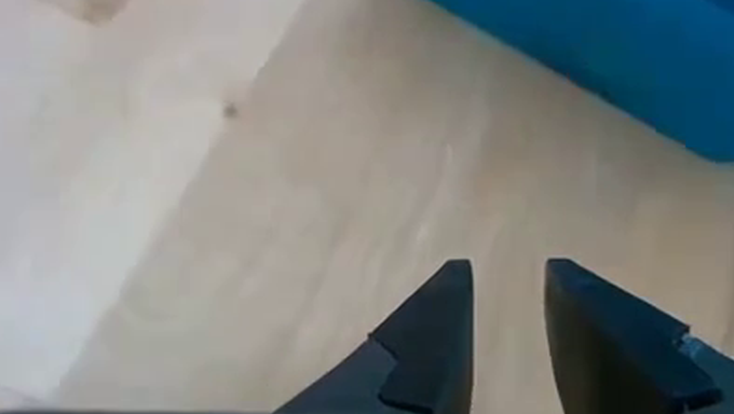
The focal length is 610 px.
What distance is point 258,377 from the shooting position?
173 mm

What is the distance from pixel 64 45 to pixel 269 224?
81 mm

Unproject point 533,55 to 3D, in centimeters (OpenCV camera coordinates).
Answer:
(6.4, -5.8, 22.3)

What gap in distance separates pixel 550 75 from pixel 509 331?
0.100 meters

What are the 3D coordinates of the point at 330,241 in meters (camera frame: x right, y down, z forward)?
(-0.010, 0.010, 0.189)

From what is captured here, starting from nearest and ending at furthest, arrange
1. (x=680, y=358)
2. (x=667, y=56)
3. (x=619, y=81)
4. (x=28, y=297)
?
(x=680, y=358) → (x=28, y=297) → (x=667, y=56) → (x=619, y=81)

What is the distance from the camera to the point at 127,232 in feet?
0.586

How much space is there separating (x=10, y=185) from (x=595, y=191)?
0.599ft

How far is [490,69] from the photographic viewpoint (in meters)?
0.220

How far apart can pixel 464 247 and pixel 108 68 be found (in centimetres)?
12.2

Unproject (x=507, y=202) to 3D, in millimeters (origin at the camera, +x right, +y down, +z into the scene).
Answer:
(49, -2, 204)

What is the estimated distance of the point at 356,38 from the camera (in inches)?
8.37

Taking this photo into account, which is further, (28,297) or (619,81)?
(619,81)

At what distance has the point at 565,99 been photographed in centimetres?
22.3

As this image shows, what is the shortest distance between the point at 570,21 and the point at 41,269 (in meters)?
0.175

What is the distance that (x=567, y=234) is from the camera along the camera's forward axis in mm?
205

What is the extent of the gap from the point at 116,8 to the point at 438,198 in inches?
4.63

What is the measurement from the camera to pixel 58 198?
17.8 cm

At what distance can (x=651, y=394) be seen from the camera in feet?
0.196

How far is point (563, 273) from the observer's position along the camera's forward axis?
96 millimetres

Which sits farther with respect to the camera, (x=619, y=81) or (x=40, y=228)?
(x=619, y=81)

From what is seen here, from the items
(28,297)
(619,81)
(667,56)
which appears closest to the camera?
(28,297)

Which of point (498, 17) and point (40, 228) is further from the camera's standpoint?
point (498, 17)
